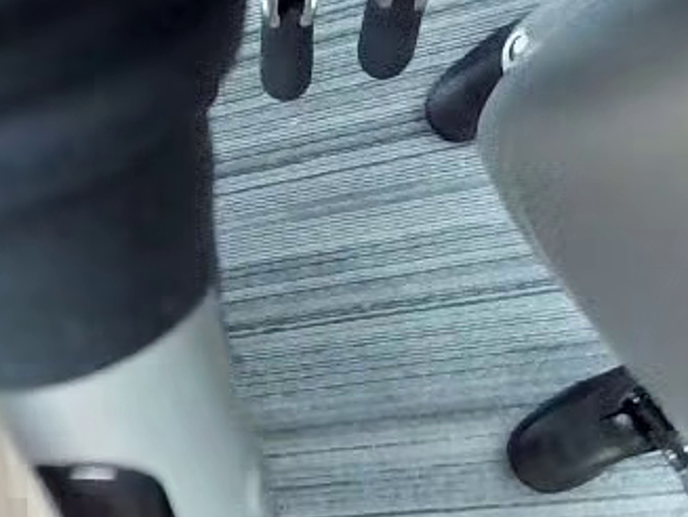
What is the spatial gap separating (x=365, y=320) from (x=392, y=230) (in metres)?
0.087

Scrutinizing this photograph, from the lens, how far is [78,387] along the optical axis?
5.9 cm

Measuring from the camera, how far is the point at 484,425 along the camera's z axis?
0.613 metres

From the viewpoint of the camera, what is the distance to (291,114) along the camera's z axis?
58.7 cm

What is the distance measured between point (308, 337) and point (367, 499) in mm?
159

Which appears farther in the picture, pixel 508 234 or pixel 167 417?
pixel 508 234

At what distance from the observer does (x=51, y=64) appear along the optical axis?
4.3 cm

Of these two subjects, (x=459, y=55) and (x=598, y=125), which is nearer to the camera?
(x=598, y=125)

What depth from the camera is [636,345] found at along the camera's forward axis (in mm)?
169

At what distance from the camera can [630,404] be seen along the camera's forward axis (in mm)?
557

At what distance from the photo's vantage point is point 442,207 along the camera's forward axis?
0.593m

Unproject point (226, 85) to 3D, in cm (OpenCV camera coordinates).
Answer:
(-11.0, -16.5, 58.5)

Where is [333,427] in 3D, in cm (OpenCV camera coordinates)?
(-1.3, 15.7, 61.7)

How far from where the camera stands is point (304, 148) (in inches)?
23.22

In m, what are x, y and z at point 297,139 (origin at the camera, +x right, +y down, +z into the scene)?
(-0.043, -0.111, 0.589)

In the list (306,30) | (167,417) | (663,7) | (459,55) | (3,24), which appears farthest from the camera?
(459,55)

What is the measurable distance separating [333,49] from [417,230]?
0.181 m

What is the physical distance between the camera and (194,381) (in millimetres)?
67

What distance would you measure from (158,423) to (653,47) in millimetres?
118

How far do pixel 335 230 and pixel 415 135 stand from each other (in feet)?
0.360

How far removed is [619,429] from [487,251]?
0.549 feet

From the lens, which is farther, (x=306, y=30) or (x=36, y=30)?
(x=306, y=30)

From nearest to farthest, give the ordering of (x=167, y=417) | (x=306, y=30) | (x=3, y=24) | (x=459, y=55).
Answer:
(x=3, y=24) → (x=167, y=417) → (x=306, y=30) → (x=459, y=55)
